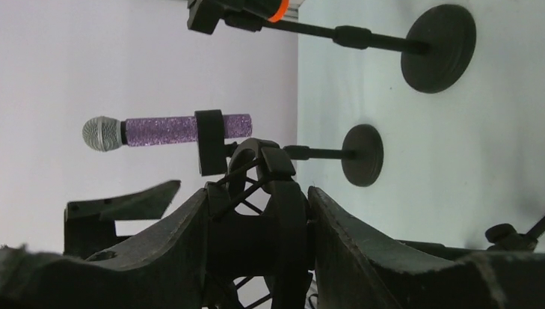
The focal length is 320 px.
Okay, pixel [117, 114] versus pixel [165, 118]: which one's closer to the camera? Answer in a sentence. That's pixel [165, 118].
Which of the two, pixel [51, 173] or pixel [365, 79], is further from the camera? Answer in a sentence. I'd go with pixel [51, 173].
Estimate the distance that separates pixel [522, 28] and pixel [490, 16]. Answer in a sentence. They're about 4.3 centimetres apart.
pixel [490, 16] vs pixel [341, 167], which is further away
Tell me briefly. pixel [341, 167]
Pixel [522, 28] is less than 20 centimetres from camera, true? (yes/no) No.
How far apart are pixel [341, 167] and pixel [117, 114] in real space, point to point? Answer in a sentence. I'd say 55.5 centimetres.
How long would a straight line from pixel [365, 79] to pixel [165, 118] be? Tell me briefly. About 35.0 centimetres, straight-line.
